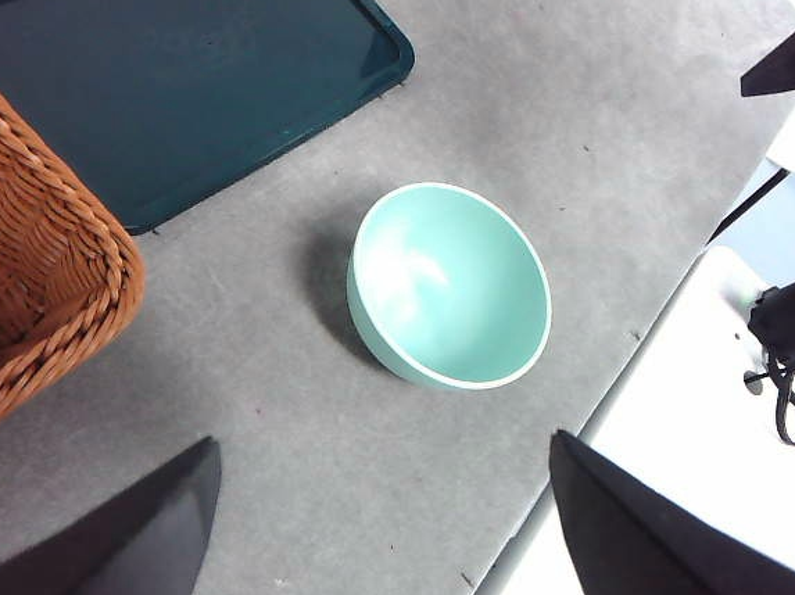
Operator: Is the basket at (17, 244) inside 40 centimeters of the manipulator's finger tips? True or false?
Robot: True
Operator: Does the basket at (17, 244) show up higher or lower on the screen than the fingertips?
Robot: Higher
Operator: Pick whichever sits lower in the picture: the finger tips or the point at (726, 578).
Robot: The point at (726, 578)
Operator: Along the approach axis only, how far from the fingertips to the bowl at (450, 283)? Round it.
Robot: 11 inches
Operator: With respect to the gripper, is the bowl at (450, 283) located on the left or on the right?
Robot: Right
